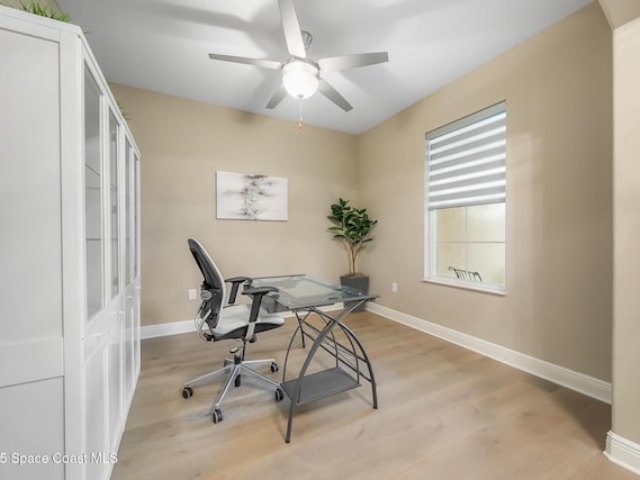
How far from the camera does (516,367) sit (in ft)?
7.37

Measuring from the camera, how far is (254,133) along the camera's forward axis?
356cm

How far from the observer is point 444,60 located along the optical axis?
245 cm

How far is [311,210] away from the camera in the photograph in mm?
3978

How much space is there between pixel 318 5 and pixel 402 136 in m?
1.98

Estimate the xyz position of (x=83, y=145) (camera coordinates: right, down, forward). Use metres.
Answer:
(-0.81, -0.33, 0.92)

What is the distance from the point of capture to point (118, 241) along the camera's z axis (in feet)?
5.18

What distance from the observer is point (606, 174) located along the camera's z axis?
176 centimetres

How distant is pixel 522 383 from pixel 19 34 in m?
3.30

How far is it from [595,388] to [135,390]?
332 centimetres

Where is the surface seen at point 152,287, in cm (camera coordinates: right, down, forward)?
(-194, 55, 308)

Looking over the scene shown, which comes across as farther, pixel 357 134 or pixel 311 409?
pixel 357 134

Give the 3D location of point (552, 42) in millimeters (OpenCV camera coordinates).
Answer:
(1852, -1573, 2042)

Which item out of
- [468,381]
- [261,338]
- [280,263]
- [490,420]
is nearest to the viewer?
[490,420]

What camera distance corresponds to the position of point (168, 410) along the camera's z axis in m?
1.76

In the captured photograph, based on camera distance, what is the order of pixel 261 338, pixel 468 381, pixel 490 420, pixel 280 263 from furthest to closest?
pixel 280 263, pixel 261 338, pixel 468 381, pixel 490 420

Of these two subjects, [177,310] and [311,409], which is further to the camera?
[177,310]

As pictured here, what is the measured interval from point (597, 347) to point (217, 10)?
12.0 ft

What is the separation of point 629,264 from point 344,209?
3014 millimetres

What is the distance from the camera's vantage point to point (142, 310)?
3025 millimetres

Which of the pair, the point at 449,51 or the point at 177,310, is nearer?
the point at 449,51

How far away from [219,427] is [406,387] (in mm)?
1335

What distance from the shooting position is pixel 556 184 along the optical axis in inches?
79.7
